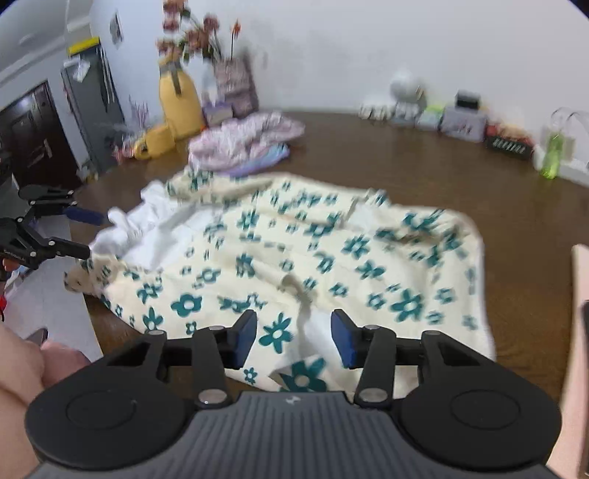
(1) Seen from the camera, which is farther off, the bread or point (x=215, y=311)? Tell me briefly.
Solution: The camera can't see the bread from here.
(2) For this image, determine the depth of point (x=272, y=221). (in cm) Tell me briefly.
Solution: It's about 33.6 cm away.
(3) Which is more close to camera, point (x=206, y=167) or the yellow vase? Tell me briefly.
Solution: Point (x=206, y=167) is closer.
